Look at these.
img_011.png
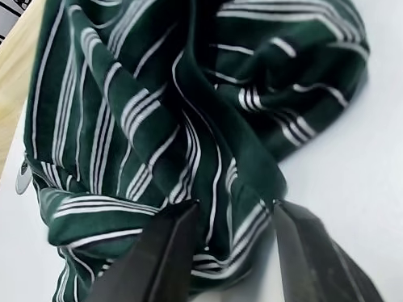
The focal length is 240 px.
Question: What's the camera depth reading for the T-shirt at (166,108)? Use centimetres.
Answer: 12.0

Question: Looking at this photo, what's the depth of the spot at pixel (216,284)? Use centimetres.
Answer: 9.5

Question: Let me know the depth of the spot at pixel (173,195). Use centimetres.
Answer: 11.5

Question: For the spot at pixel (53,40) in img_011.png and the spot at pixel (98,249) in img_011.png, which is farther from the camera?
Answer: spot at pixel (53,40) in img_011.png

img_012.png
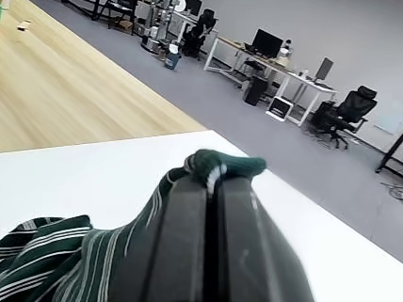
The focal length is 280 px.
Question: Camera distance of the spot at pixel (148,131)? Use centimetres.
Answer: 69.4

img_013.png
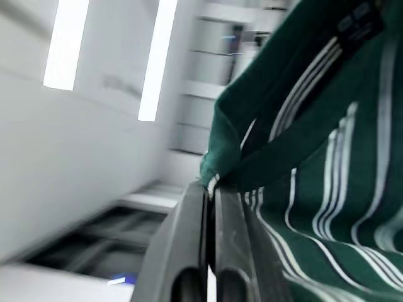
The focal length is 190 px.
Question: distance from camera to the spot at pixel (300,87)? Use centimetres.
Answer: 11.0

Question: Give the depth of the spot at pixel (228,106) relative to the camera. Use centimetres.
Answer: 10.0

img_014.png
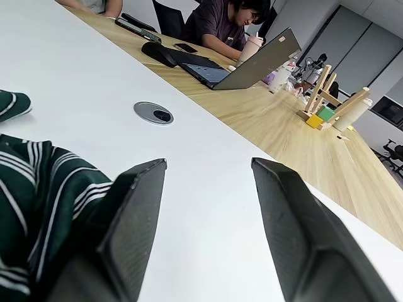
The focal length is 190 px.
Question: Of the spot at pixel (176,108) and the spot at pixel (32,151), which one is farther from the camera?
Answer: spot at pixel (176,108)

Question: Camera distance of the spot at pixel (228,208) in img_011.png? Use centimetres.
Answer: 10.3

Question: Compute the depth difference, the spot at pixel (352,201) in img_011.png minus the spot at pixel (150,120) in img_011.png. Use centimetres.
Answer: -3.1

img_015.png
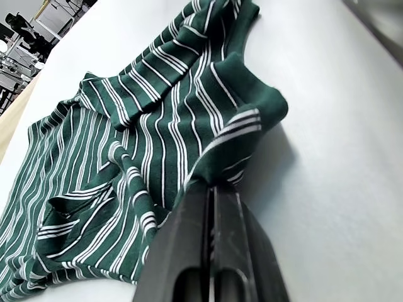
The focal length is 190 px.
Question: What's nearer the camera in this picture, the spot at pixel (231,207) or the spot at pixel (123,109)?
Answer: spot at pixel (231,207)

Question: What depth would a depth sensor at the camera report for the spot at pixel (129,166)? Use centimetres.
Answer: 15.1

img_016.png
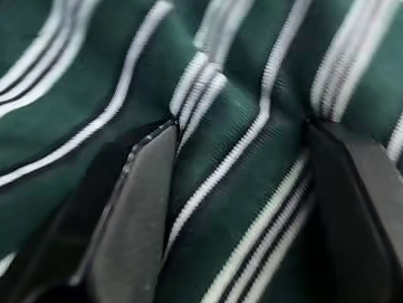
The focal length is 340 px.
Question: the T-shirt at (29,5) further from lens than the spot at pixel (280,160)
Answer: Yes

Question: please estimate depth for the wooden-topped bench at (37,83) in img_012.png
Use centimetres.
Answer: 66.0

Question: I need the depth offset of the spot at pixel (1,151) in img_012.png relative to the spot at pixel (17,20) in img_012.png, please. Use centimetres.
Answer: -53.7

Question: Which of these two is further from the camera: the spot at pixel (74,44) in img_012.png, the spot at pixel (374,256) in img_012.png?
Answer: spot at pixel (74,44) in img_012.png

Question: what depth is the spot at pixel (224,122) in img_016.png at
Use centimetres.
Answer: 9.5

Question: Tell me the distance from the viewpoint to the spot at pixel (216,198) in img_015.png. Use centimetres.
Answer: 7.5

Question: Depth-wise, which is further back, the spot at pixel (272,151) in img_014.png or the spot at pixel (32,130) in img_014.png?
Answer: spot at pixel (272,151) in img_014.png

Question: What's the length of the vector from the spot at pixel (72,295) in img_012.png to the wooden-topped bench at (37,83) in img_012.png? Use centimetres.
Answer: 64.2

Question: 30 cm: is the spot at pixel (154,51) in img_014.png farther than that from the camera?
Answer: Yes

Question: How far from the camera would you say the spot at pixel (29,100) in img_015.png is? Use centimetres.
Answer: 51.2

